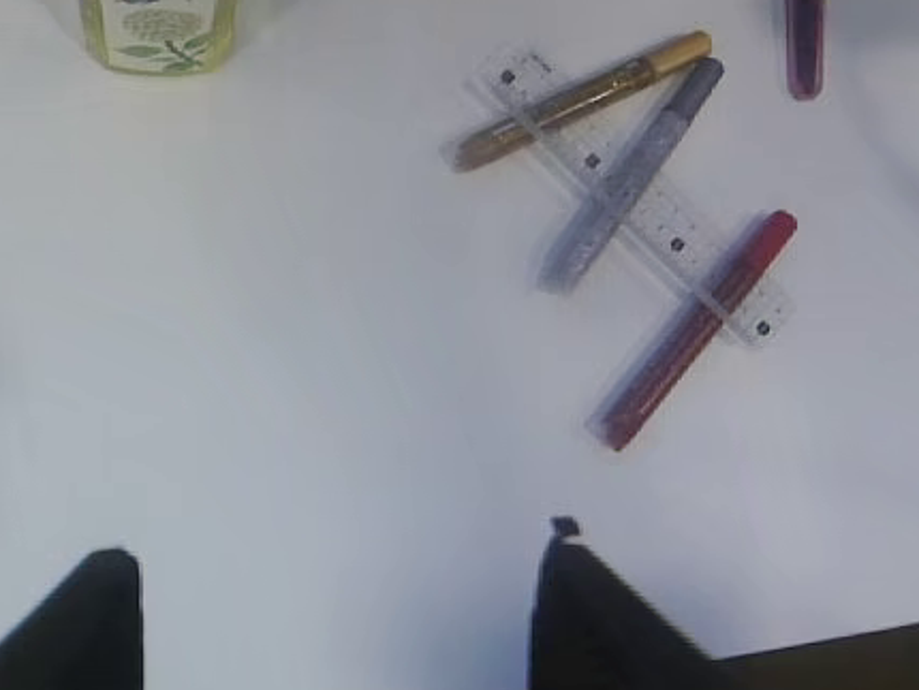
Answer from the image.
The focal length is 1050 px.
Which way should I jog the tool to line it up with the silver glue tube at 586,236, left or right?
Answer:
Should be right.
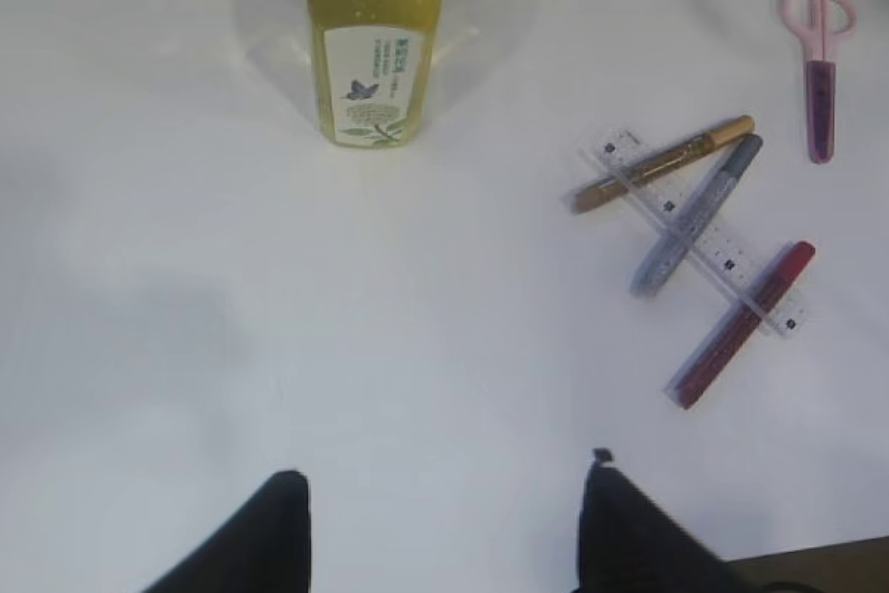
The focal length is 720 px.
Which way should I jog the tool to line it up with the bottle at 370,44, left or right?
Answer:
Should be left.
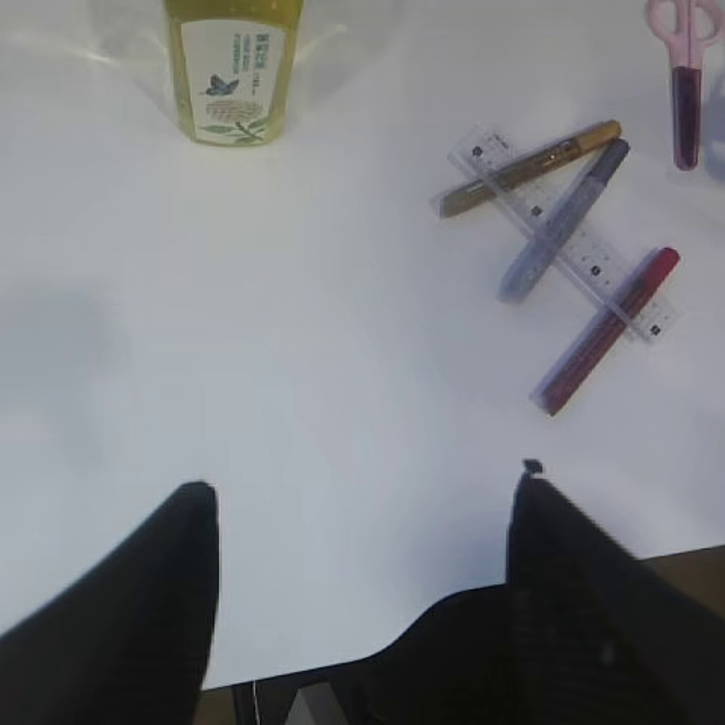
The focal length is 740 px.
Which way should I jog the tool to line it up with the bottle at 231,46, left or right?
Answer:
Should be left.
